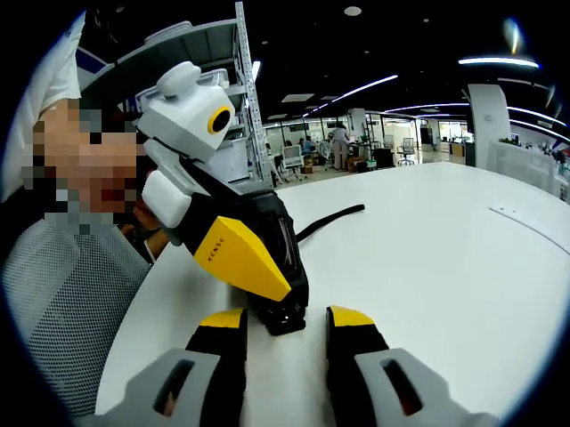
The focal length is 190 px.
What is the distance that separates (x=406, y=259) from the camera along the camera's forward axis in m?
0.160

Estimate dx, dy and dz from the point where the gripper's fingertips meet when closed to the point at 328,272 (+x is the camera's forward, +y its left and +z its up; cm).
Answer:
(4.6, -3.4, 1.1)

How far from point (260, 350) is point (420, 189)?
1.415 feet

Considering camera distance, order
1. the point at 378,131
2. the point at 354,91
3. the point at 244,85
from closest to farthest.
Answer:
1. the point at 244,85
2. the point at 354,91
3. the point at 378,131

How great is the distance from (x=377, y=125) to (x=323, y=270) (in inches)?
247.75

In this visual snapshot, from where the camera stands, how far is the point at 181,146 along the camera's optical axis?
12.2cm

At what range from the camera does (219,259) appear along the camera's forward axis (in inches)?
3.16

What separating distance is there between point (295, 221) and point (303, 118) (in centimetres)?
589.7

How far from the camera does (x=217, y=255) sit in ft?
0.263

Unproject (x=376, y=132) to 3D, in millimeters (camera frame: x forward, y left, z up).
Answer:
(4955, -2739, 2685)

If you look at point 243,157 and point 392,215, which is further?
point 243,157

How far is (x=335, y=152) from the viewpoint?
4600 mm

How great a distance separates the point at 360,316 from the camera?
0.089m

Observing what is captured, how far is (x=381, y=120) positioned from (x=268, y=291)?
652.4 centimetres

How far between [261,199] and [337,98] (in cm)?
609.2

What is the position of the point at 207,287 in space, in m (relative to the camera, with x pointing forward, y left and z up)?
(0.178, 0.086, -0.073)

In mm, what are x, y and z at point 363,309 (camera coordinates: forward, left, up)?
(122, -57, -68)

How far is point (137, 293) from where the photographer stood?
6.70 inches

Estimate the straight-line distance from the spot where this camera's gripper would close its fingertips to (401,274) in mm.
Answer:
101

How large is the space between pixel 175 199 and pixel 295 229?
0.686ft

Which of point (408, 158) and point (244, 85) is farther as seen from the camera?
point (408, 158)

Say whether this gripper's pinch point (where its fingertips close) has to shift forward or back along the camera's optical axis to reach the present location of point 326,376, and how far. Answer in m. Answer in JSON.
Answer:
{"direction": "back", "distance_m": 0.047}

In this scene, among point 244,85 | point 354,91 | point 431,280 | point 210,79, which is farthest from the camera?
point 354,91

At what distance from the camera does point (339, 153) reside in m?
4.583

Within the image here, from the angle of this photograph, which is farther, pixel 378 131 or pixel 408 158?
pixel 378 131

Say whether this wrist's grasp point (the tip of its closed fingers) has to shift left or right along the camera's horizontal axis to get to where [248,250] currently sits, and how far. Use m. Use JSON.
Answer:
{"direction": "left", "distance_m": 0.022}

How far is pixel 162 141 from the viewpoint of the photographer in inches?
4.29
